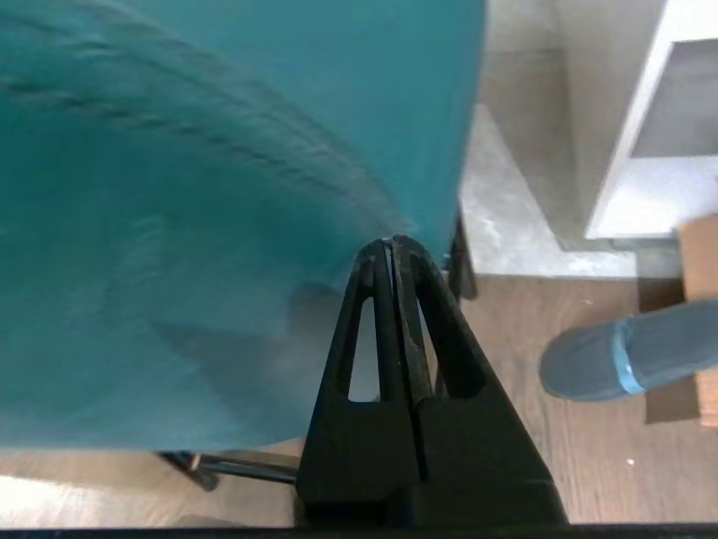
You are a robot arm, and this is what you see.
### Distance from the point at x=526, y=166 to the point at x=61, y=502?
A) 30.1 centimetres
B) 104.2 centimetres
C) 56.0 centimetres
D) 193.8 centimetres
B

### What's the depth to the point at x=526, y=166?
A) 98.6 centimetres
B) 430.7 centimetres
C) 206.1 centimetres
A

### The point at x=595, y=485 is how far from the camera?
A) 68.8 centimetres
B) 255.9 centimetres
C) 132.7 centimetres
A

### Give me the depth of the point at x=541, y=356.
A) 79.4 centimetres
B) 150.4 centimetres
A

